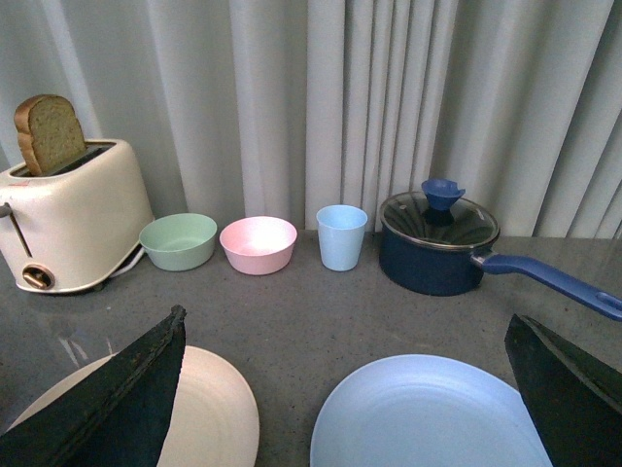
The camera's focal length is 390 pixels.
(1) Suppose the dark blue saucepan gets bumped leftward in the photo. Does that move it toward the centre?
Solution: yes
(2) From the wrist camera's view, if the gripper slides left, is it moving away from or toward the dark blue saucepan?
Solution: away from
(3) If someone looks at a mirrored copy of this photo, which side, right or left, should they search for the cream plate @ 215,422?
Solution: right
